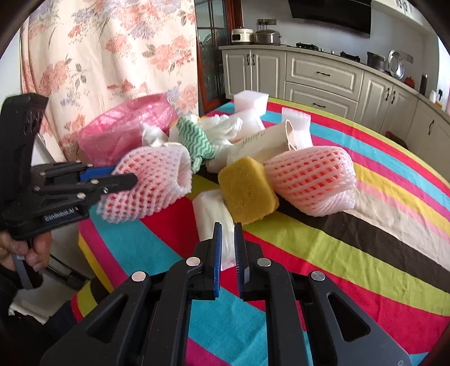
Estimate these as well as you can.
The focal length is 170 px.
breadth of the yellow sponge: 5.2 cm
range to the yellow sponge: 18.1 cm
